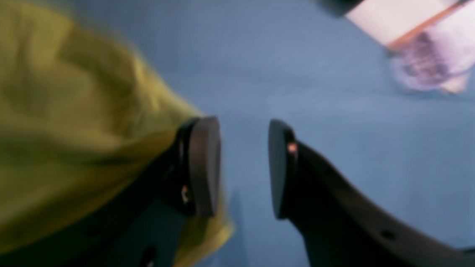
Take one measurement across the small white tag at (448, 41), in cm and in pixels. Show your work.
Physical size: about 5.1 cm
Opposite edges: (437, 22), (467, 70)
Apparent size = sqrt((467 - 437)^2 + (70 - 22)^2) = 57 px
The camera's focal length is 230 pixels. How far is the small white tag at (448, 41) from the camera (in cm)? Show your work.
Depth = focal length * physical size / apparent size = 230 * 5.1 / 57 = 20.6 cm
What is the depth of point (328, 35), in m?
0.190
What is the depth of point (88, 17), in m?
0.152
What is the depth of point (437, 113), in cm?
21.1
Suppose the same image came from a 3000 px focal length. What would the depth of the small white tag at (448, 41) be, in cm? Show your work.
Depth = focal length * physical size / apparent size = 3000 * 5.1 / 57 = 268.4 cm
